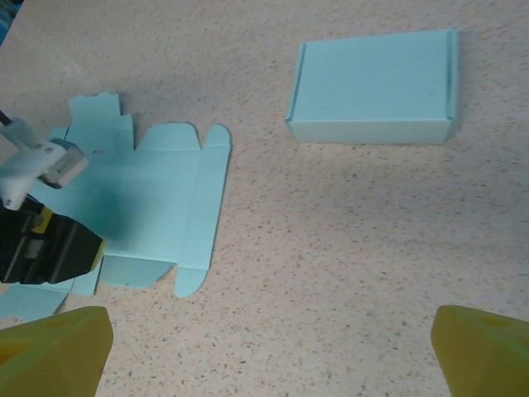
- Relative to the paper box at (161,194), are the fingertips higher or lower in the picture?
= lower
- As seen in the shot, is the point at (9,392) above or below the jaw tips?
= below
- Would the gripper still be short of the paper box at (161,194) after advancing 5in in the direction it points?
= yes
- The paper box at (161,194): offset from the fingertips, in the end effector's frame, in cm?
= 13.0 left, 9.5 down, 29.0 forward
